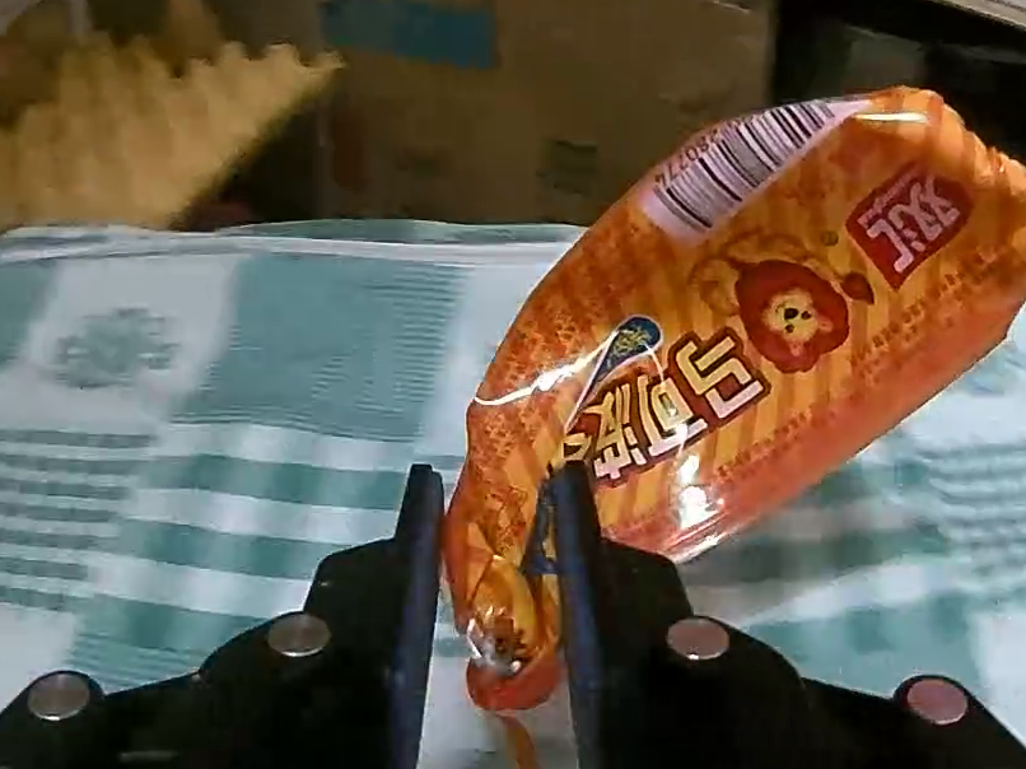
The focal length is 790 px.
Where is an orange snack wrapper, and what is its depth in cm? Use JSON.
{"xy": [816, 264], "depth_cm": 12.2}
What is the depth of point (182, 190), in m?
0.45
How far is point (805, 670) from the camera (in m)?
0.17
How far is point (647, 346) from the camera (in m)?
0.13
